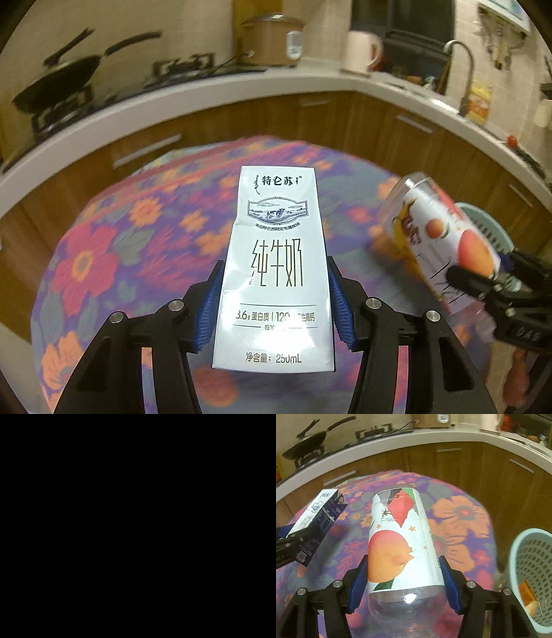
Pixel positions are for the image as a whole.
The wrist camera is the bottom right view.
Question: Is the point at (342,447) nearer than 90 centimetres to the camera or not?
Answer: Yes.

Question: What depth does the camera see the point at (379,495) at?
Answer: 14.5 centimetres.

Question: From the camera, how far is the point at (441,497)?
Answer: 26.7 centimetres.

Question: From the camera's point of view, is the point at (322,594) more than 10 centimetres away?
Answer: No.

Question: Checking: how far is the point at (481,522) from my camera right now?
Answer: 21.0 centimetres.

